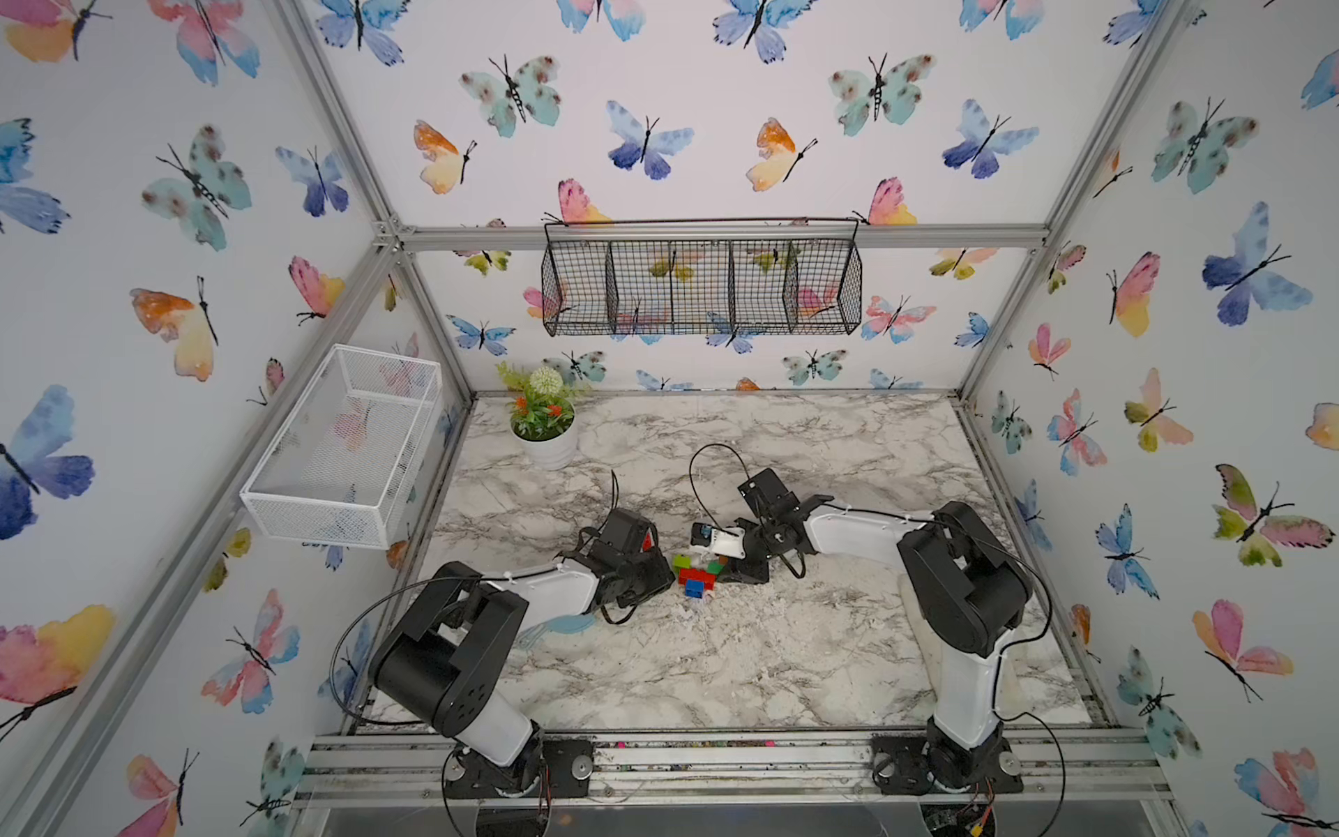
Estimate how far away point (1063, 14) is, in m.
0.728
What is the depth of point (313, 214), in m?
0.792
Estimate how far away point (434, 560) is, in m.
0.990
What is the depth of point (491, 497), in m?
1.058
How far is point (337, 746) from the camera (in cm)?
78.0
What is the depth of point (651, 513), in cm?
103.0
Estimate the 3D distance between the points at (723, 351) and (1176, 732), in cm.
96.8
